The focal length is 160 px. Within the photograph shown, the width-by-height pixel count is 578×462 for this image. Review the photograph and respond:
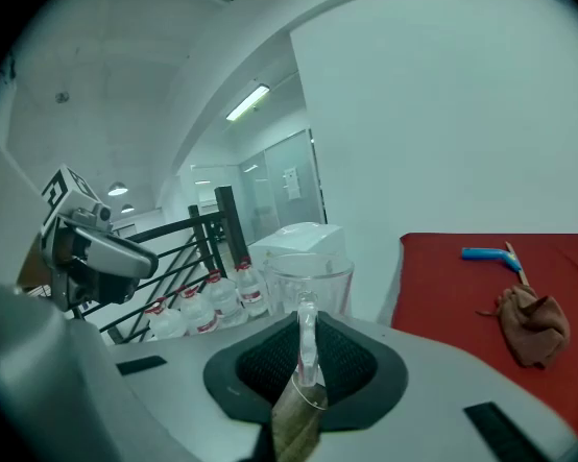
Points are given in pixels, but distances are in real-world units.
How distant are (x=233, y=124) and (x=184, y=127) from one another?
2.07 m

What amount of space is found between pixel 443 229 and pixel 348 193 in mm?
460

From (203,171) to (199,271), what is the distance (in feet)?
8.11

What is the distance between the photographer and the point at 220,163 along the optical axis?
3.83 meters

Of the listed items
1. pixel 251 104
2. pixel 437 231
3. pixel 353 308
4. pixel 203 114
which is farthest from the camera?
pixel 251 104

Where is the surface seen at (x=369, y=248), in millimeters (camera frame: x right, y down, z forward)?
(400, 88, 717)

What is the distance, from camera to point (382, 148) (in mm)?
566

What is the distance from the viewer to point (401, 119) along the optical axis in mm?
479

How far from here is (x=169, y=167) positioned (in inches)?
103.44

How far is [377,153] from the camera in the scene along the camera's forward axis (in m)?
0.59

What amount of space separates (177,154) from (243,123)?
6.661 feet

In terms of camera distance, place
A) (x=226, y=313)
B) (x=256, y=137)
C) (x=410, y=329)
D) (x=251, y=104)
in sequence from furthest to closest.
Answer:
1. (x=256, y=137)
2. (x=251, y=104)
3. (x=226, y=313)
4. (x=410, y=329)

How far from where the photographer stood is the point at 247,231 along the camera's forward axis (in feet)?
15.13

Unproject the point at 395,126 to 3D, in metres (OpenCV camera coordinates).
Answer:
(0.434, -0.445, 0.502)

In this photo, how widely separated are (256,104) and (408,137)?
11.969ft

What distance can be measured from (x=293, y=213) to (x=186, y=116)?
8.608ft

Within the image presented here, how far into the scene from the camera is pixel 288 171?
3.29m

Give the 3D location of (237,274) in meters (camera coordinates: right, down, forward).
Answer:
(-0.485, 0.404, 1.420)

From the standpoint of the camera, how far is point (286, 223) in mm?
3748

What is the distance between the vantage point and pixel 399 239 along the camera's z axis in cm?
61.1

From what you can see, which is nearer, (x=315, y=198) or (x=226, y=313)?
(x=226, y=313)

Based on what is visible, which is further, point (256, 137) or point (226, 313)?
point (256, 137)

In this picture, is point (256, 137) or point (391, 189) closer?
point (391, 189)
